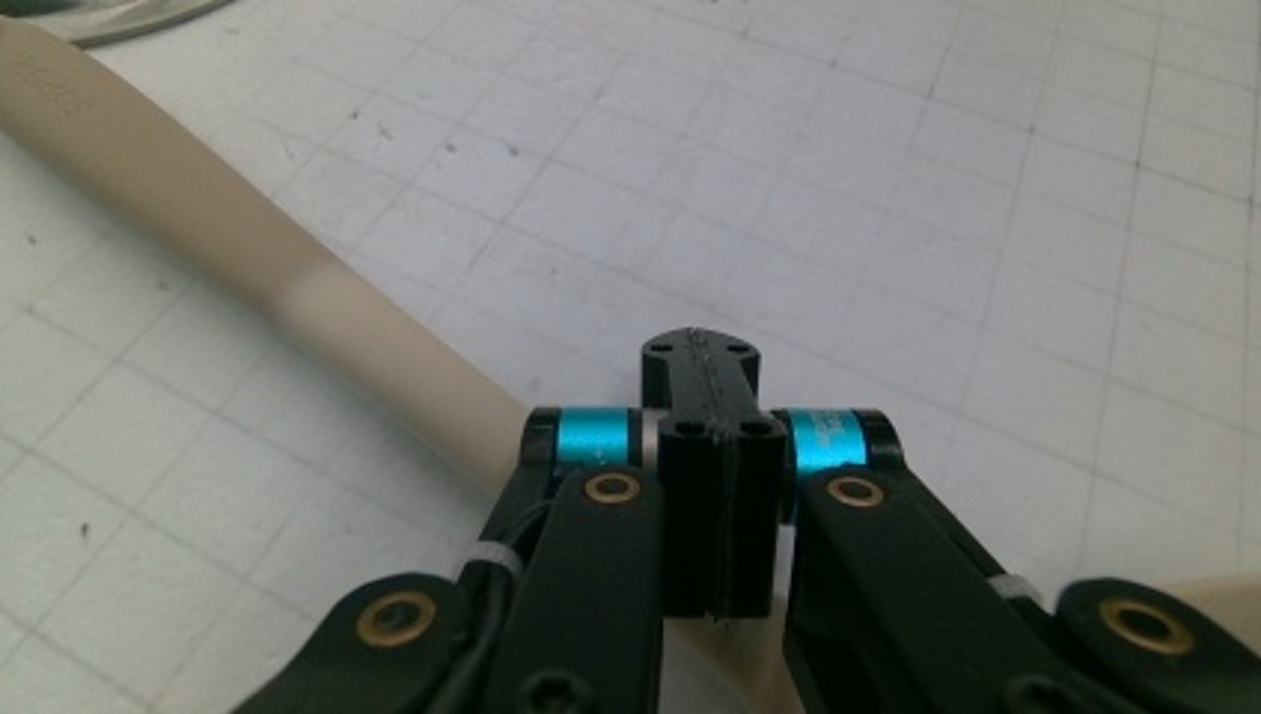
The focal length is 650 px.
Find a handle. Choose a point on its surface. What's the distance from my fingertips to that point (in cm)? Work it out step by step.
Where the fingertips would meet: pixel (685, 399), depth ≈ 11.4 cm
Handle: pixel (224, 224), depth ≈ 11.9 cm
Ahead = object depth − fingertip depth = 11.9 − 11.4 = 0.5 cm
Right of the fingertips ≈ -8.5 cm
Down from the fingertips ≈ -3.2 cm
Distance = √(ahead² + right² + down²) = √(0.5² + (-8.5)² + (-3.2)²) = 9.1 cm
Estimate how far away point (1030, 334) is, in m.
0.125
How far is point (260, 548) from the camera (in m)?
0.104
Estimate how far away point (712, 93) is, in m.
0.154
